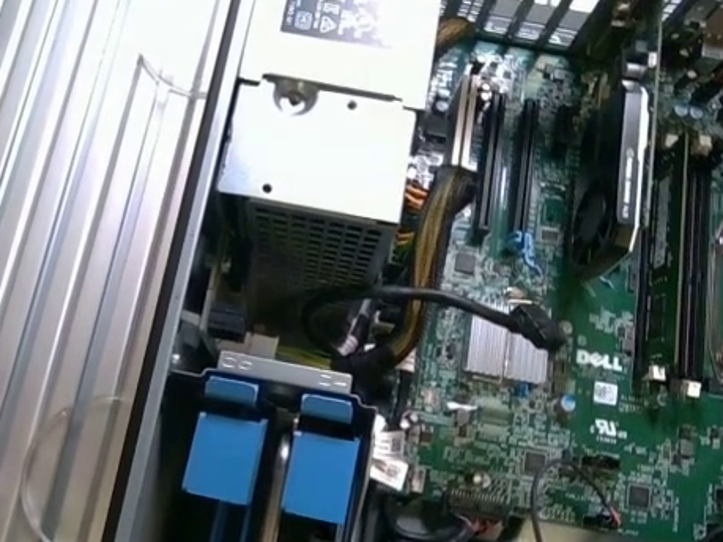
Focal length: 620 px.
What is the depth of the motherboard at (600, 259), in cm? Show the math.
Actual size ~ 25.5 cm
Edges: (600, 71), (600, 528)
Size in pixels = 528 - 71 = 457 px
Distance = focal length * actual size / size in pixels = 620 * 25.5 / 457 = 34.6 cm
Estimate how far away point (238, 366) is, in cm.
20.6
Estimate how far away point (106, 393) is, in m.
0.367
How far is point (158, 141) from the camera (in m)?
0.403
